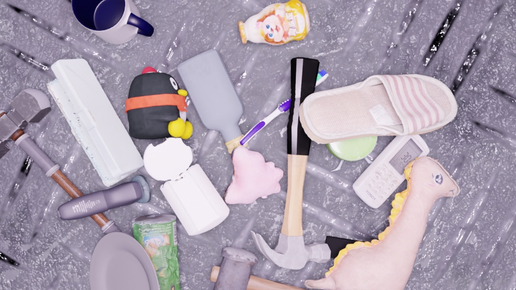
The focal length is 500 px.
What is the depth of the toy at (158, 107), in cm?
77.1
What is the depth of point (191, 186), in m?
0.727
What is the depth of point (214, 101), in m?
0.770
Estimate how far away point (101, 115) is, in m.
0.751
